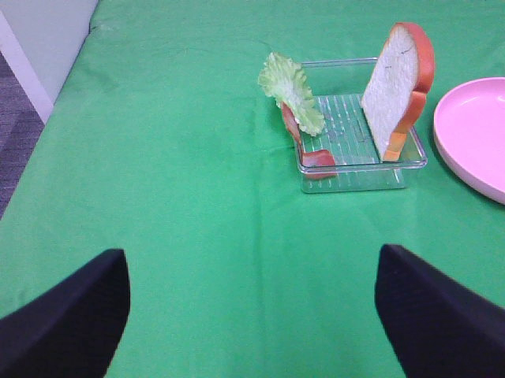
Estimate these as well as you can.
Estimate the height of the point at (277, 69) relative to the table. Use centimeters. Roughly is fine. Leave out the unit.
7
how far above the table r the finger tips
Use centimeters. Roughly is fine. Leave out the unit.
24
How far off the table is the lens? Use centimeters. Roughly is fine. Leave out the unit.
35
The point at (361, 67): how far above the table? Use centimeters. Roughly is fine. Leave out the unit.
4
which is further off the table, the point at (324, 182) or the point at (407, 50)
point at (407, 50)
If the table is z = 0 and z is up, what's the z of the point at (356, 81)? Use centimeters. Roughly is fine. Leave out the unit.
2
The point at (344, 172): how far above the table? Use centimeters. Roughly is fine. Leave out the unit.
4
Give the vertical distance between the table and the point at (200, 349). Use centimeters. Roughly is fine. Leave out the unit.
0
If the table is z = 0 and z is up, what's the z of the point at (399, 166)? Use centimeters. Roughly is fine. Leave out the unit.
4
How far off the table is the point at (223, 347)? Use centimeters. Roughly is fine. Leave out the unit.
0
